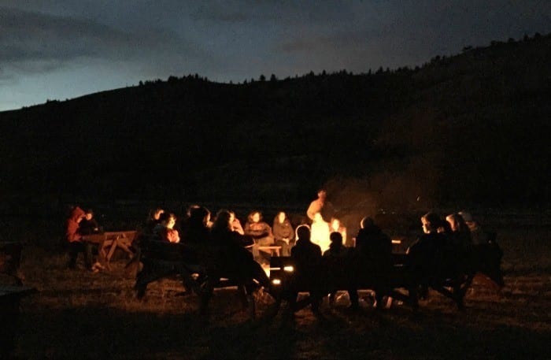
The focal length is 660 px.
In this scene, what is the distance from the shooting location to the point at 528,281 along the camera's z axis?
10172 millimetres

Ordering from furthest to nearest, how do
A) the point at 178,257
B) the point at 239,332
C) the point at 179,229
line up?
the point at 179,229
the point at 178,257
the point at 239,332

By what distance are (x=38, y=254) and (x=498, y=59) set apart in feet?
157

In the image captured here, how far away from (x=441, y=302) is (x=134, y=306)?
155 inches

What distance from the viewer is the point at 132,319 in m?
7.58

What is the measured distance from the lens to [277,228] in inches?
426

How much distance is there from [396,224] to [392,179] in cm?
1168

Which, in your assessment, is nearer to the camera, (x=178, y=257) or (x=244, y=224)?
(x=178, y=257)

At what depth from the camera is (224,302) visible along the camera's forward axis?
859 centimetres

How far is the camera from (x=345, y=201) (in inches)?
1032

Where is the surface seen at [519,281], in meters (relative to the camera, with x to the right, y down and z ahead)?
(3.73, 1.56, 10.15)

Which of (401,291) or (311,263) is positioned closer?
(311,263)

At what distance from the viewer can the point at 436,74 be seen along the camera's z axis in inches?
2219

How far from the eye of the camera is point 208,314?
7883 millimetres

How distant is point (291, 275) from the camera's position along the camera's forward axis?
24.7 ft

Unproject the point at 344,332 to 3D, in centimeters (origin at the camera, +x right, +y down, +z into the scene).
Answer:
(72, 159, 695)

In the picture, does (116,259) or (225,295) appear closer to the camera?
(225,295)

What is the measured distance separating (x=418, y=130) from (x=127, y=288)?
1194 inches

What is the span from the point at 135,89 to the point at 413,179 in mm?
42207

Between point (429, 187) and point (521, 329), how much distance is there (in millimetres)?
20850

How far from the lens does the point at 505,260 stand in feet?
41.5

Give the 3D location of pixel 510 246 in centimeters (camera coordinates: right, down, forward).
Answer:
(525, 148, 1480)

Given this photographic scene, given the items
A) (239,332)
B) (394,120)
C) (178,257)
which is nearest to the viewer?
(239,332)
